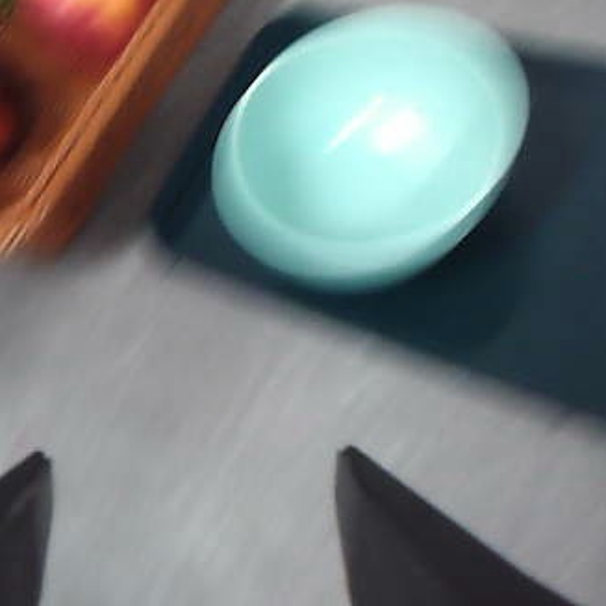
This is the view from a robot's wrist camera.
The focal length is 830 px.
1. What's the distance from the claw tips to the dark tray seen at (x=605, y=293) (inches)? Number only.
10.7
2. How far from the tips of my gripper is the teal bowl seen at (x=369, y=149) (inches)? Number only.
11.9
